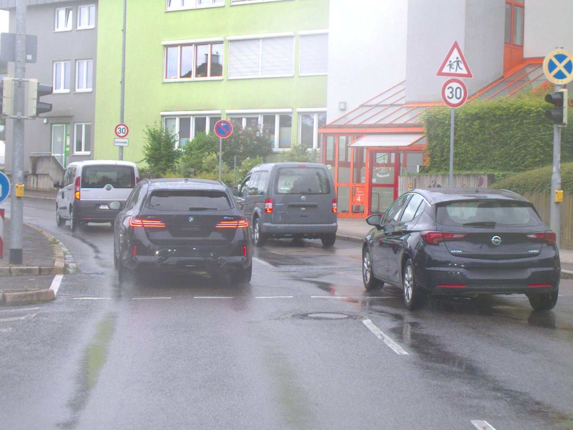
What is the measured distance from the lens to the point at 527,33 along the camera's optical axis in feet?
147

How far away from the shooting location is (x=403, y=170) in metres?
40.5

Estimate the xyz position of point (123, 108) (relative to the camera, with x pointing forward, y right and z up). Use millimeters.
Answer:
(61551, -7759, 5056)

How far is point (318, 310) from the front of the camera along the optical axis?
14799 millimetres

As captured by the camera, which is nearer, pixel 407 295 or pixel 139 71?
pixel 407 295

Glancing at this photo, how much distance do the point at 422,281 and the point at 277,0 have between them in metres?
41.7

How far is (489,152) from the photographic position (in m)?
32.2

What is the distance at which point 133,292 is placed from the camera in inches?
664

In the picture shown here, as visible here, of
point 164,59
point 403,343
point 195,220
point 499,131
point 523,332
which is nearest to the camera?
point 403,343

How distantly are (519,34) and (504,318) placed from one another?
3218cm

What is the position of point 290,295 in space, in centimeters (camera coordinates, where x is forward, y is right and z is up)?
(1673, 5, -104)

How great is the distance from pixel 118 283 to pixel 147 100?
4409 centimetres

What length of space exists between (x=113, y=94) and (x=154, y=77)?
9.43ft

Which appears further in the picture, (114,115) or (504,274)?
(114,115)

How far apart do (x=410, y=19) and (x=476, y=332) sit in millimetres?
34900

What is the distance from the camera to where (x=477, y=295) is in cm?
1444

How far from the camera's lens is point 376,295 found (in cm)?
1701

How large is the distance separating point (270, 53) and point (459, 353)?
139ft

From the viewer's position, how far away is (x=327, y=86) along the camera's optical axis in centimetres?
5380

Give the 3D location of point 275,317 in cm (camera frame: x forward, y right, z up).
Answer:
(1440, -12, -113)

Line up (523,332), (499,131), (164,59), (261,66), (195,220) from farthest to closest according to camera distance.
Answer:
(164,59) → (261,66) → (499,131) → (195,220) → (523,332)

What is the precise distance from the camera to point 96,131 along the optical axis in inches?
2633

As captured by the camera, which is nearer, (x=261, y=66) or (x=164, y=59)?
(x=261, y=66)
